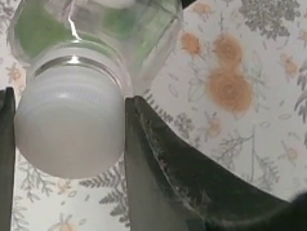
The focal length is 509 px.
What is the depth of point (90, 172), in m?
0.147
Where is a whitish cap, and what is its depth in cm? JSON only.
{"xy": [66, 117], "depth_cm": 13.8}
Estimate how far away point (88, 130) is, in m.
0.140
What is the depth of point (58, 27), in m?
0.178
